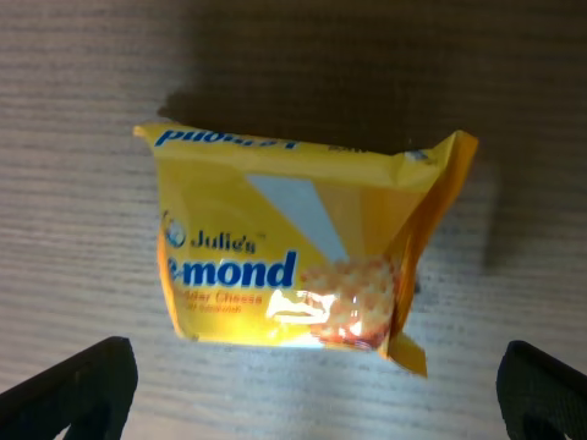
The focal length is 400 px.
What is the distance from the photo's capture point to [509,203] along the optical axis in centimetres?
10.0

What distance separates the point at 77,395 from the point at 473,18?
0.11 metres

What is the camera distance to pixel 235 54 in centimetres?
9.7

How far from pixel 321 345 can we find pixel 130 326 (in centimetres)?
7.6

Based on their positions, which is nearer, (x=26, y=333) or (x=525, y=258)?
(x=525, y=258)

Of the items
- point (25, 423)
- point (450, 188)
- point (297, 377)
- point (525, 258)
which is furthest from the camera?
point (297, 377)

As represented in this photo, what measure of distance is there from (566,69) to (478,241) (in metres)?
0.05

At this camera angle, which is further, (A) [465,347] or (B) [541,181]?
(A) [465,347]

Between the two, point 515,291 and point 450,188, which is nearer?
point 450,188

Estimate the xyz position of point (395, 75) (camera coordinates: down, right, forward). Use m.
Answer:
(-0.034, 0.024, 0.093)

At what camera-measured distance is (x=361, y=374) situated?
0.428 ft

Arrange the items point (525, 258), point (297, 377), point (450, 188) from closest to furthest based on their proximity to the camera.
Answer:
point (450, 188), point (525, 258), point (297, 377)

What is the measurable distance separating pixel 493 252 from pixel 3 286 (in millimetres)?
157

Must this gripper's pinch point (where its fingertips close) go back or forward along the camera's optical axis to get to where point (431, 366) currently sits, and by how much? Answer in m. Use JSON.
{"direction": "forward", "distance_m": 0.030}

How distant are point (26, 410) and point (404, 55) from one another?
0.10 m

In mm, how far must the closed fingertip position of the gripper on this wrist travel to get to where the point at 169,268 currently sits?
40

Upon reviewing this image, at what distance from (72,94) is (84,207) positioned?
0.03 m

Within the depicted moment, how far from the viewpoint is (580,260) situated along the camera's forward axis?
0.10m

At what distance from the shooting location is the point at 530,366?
79mm

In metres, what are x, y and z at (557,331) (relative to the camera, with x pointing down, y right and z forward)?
(0.033, 0.078, 0.113)

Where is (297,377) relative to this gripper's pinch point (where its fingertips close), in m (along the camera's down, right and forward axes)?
(0.020, -0.002, 0.040)

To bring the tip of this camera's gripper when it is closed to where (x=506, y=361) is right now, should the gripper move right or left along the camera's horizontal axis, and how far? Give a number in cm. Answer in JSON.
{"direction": "right", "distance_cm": 4.5}

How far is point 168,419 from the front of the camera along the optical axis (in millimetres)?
154

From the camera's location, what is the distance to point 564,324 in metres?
0.11

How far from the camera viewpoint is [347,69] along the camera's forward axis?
0.308ft

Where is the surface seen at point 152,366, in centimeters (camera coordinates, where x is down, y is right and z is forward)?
(5.2, -5.0, 14.3)

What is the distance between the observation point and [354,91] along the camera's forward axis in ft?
0.31
